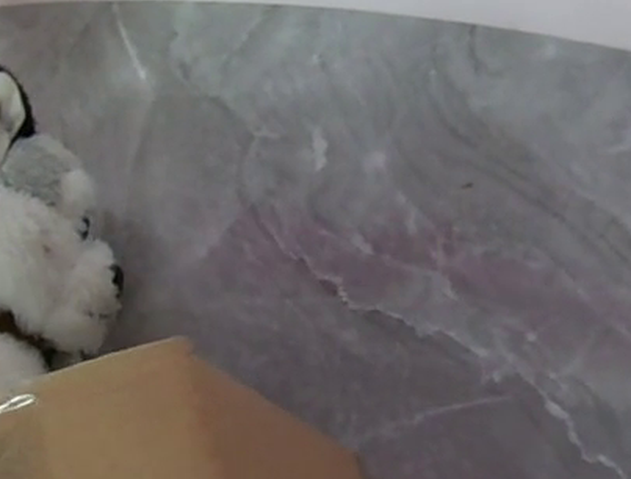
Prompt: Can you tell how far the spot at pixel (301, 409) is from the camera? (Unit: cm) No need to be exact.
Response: 28cm

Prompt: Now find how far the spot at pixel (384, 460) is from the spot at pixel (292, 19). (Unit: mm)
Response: 254mm

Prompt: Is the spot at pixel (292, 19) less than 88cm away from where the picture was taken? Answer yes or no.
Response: yes

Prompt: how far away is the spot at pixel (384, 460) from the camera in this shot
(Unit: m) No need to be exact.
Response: 0.26m

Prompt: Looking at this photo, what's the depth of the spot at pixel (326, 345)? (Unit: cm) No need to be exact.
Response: 29cm

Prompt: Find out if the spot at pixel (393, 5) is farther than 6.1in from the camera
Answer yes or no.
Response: yes

